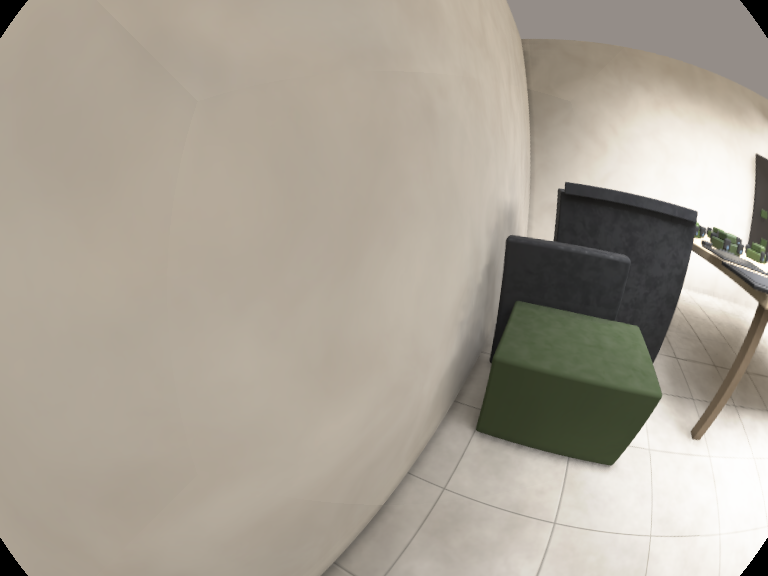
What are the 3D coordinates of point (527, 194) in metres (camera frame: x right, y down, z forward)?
(1.446, -0.942, 2.415)

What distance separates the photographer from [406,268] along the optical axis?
1.648ft

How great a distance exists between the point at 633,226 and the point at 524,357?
0.942 metres

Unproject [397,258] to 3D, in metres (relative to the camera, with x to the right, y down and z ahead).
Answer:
(0.023, -0.050, 0.468)

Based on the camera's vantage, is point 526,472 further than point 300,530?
Yes

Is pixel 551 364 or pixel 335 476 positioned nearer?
pixel 335 476

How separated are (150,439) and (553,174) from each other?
332.5 centimetres

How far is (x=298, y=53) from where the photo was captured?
0.213m

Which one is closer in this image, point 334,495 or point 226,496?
point 226,496

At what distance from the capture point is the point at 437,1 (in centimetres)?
41.2

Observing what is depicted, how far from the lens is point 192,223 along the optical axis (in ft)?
0.602

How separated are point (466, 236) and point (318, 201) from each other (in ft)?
1.919

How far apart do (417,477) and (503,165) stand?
1.372m

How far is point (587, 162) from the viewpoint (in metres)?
2.135

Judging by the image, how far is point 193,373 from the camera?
0.201 m

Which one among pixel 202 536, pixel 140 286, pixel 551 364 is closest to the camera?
pixel 140 286

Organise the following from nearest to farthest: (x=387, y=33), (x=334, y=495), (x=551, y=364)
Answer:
(x=387, y=33) → (x=334, y=495) → (x=551, y=364)

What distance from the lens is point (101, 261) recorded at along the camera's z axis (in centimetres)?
12.2

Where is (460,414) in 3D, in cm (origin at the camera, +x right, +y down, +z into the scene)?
(31.4, 51.9, 102.2)

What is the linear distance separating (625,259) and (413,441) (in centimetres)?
102.2

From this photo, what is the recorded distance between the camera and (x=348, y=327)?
389 mm

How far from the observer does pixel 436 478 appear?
762 mm

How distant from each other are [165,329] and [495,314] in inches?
65.03
